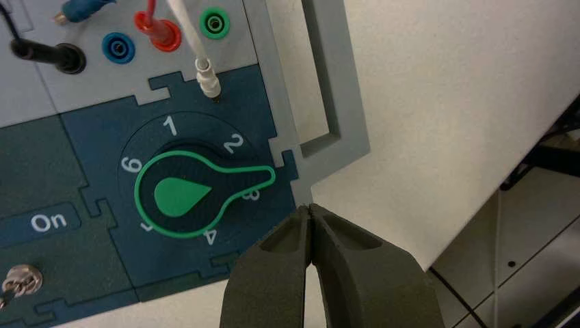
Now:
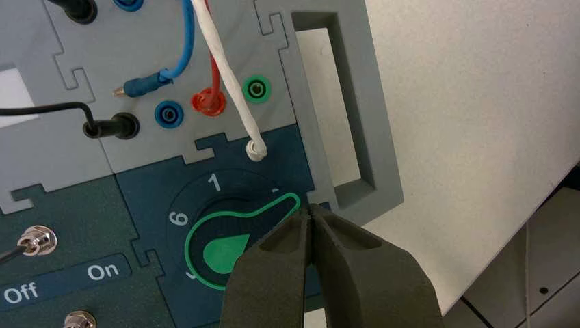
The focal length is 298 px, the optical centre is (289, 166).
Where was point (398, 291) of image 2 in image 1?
on the gripper
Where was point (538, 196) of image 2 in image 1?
[508, 164]
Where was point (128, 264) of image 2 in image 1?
[77, 214]
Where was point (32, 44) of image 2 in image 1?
out of view
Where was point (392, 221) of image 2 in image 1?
[364, 186]
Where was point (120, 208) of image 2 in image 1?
[66, 152]
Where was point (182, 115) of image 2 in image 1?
[133, 49]
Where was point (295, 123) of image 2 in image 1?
[257, 63]
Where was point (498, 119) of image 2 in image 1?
[472, 85]
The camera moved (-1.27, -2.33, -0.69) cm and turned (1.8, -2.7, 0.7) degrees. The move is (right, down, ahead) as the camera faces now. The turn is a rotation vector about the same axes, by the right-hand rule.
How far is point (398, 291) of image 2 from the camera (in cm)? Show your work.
In image 1: it moves with the camera, so can't triangulate
Depth by eye ≈ 7.0 cm
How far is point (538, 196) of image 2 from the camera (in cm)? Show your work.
In image 1: (508, 164)
Lens distortion: small
Without the rotation = (508, 164) rotated by (-1.8, 2.7, -0.7) degrees = (530, 171)
Parallax in y = 171 - 196 = -25 px
Pixels from centre = 171 - 166 = 5 px
Depth = (focal length · move down - pixels from centre · move ahead) / parallax = (298 · (-2.33) - 5 · (-0.69)) / (-25) = (-694.34 - (-3.45)) / (-25) = -690.89 / (-25) = 27.6 cm
